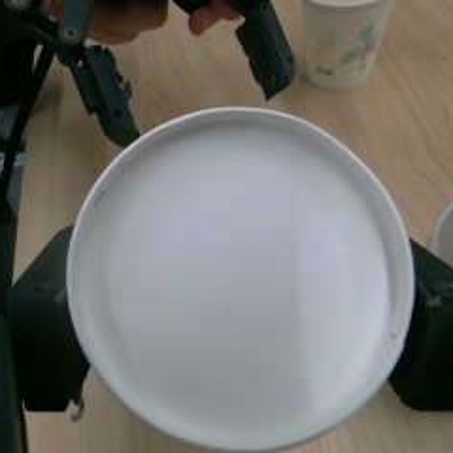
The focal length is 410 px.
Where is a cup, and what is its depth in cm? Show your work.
Pixel: (344, 44)
Edges: (304, 45), (378, 45)
Apparent size = 378 - 304 = 74 px
Actual size ≈ 5.5 cm
Distance from the camera = focal length * actual size / apparent size = 410 * 5.5 / 74 = 30.5 cm
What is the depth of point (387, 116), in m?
0.321
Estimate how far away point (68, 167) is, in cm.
36.3
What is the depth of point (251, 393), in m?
0.069
